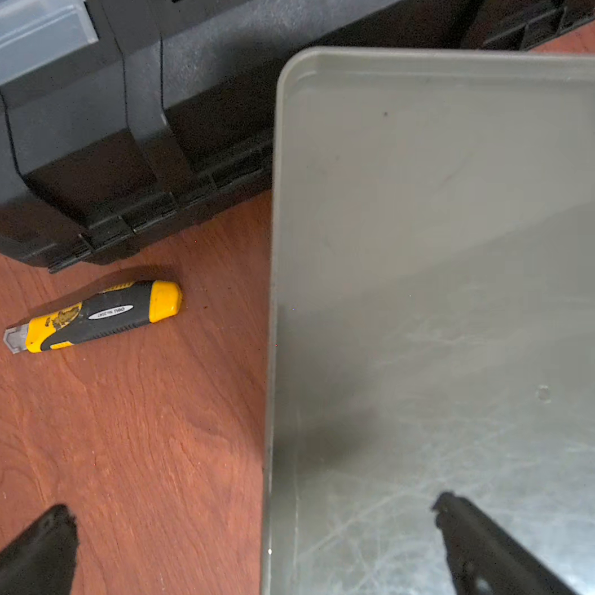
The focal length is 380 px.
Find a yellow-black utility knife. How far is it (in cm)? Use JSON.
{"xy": [133, 305], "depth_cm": 31.9}
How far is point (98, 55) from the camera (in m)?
0.165
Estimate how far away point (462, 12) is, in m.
0.195
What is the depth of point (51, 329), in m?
0.324
